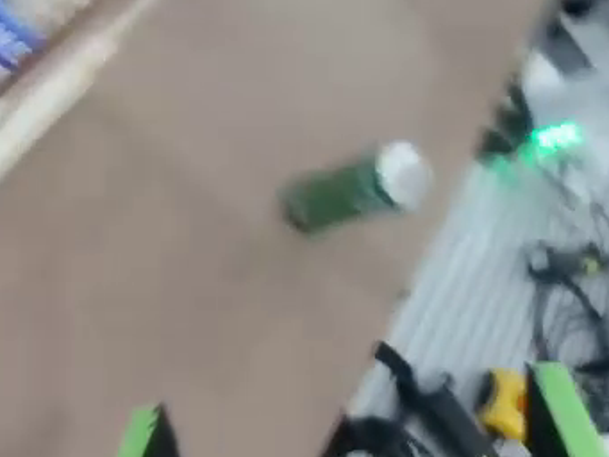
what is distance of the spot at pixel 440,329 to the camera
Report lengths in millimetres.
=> 842 millimetres
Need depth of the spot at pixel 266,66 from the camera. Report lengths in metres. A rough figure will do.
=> 0.60 metres
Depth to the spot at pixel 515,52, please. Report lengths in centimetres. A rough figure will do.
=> 83 centimetres
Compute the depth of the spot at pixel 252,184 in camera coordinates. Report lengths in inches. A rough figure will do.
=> 22 inches
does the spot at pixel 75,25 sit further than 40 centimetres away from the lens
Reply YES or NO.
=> NO
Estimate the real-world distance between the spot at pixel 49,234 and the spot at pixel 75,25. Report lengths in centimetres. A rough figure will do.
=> 22 centimetres
